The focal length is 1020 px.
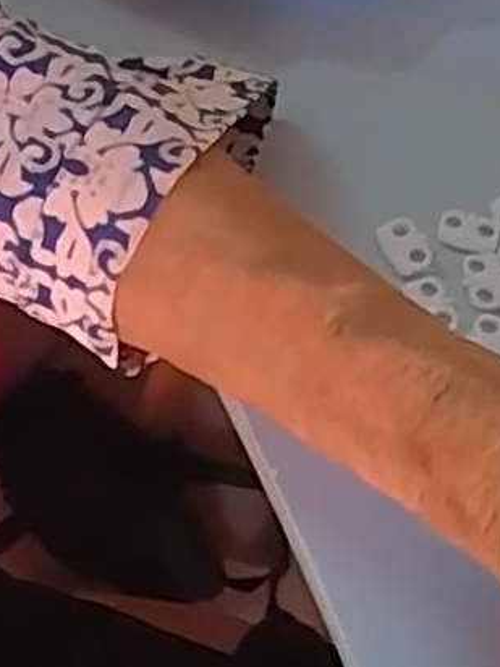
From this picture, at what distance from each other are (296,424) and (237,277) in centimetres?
3.7

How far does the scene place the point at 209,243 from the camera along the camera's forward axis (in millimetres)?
243

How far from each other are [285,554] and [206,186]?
2.634ft

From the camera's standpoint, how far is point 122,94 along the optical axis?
0.27m

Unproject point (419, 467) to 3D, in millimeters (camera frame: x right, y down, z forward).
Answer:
(36, 27, 217)

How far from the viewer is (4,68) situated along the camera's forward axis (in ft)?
0.90

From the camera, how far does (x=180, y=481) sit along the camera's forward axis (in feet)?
3.40

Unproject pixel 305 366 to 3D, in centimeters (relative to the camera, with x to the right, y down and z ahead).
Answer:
(1.3, 0.7, 23.3)

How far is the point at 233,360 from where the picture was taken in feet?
0.81

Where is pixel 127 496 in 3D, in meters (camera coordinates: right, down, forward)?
(-0.119, 0.155, 1.041)

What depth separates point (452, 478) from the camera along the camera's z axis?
0.673ft

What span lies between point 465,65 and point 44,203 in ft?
0.54

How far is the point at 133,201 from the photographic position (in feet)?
0.83

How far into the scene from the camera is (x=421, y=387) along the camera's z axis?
0.21 meters

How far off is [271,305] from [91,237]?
0.05 meters

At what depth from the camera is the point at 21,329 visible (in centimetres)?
113.3
